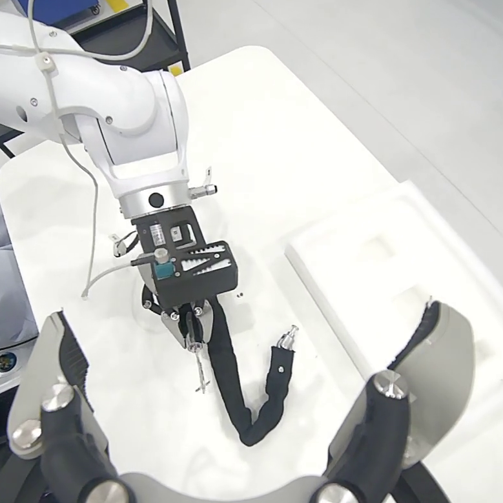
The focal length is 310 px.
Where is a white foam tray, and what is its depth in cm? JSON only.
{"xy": [371, 265], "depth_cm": 41.9}
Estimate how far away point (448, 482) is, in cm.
35.7
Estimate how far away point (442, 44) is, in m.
1.41
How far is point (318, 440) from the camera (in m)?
0.39
